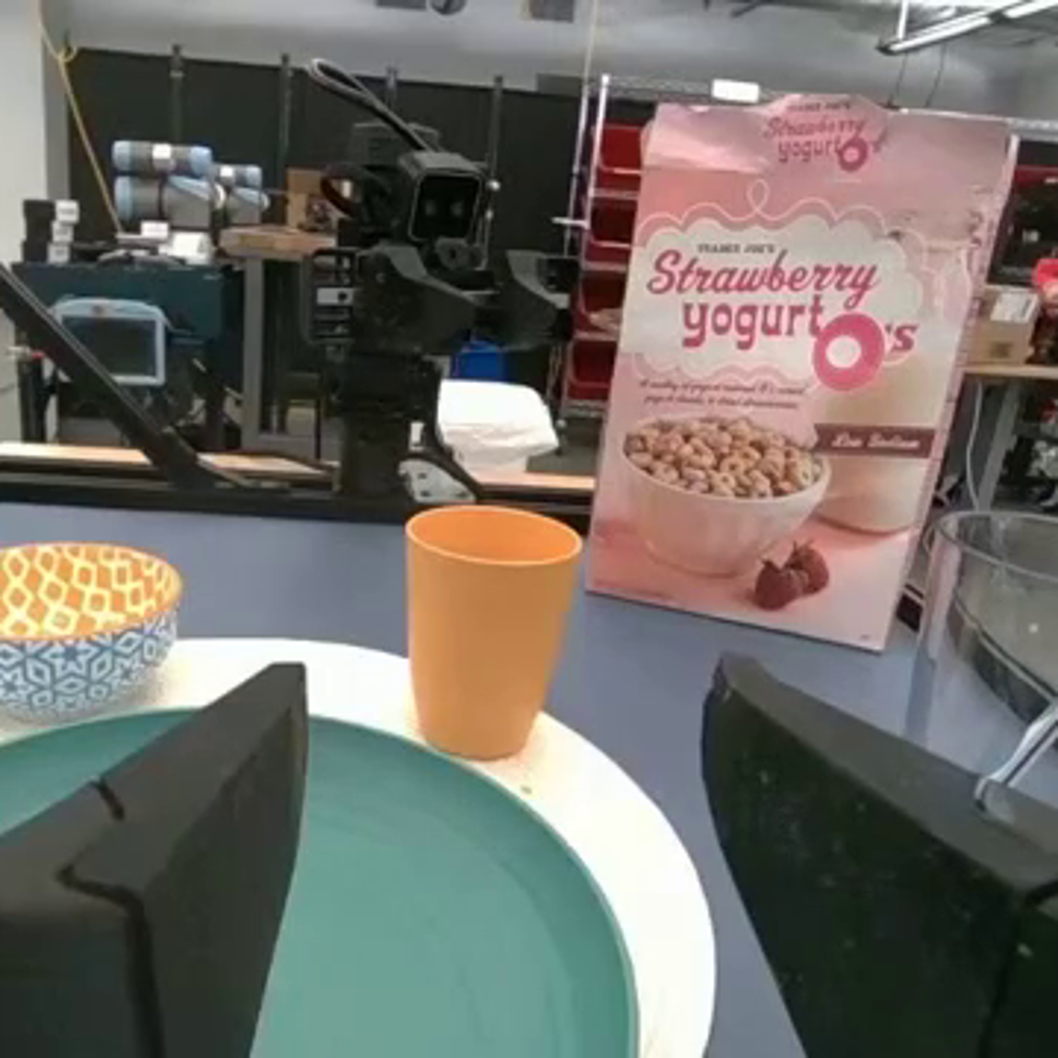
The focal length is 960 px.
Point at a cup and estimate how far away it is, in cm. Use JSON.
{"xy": [515, 636], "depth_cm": 39.1}
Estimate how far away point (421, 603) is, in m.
0.42
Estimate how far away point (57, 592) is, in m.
0.47
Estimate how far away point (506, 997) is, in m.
0.29
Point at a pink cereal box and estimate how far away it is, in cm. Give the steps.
Position in the image: (818, 201)
Edges: (743, 620), (839, 97)
Apparent size = √((839 − 743)² + (620 − 97)²) = 532 px
Physical size ≈ 31.3 cm
Depth = focal length × physical size ÷ apparent size = 960 × 31.3 ÷ 532 = 56.5 cm
